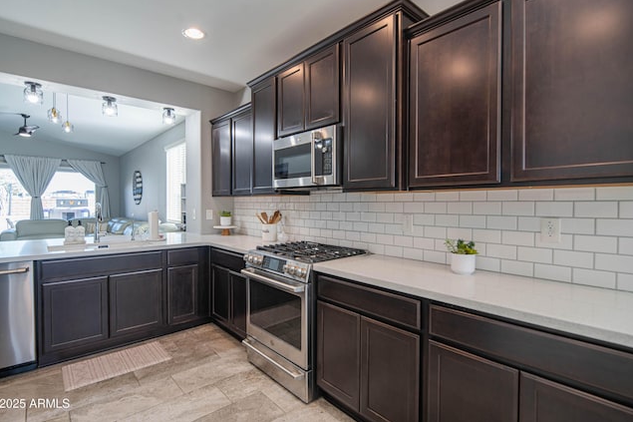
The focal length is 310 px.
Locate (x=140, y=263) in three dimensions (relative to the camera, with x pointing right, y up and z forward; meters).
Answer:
(-1.63, -0.49, 2.88)

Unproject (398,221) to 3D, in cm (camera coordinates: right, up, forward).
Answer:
(59, -8, 225)

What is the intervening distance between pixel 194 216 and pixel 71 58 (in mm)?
1961

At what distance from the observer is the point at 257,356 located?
7.98 ft

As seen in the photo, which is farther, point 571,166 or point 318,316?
point 318,316

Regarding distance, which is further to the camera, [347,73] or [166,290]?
[166,290]

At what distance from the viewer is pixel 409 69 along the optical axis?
179 centimetres

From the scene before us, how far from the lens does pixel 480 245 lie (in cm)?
182

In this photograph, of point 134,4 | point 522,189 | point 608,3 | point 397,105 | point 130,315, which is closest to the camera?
point 608,3

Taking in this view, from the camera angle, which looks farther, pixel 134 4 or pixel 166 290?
pixel 166 290

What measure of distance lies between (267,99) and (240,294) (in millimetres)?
1771

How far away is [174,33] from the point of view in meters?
2.57

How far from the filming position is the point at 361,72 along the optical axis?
6.50 feet

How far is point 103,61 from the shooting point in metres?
3.02

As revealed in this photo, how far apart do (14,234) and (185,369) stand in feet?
19.6

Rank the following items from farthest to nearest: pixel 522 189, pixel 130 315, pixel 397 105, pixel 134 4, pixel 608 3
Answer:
pixel 130 315 → pixel 134 4 → pixel 397 105 → pixel 522 189 → pixel 608 3

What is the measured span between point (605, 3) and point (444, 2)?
101 cm

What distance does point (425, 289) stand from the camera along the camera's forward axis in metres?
1.43

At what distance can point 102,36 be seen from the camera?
2606 mm

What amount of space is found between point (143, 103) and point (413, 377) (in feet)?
11.8

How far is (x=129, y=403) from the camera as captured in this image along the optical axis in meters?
2.04

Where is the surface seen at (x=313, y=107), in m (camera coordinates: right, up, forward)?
(-0.02, 0.77, 2.32)

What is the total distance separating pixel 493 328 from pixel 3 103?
280 inches
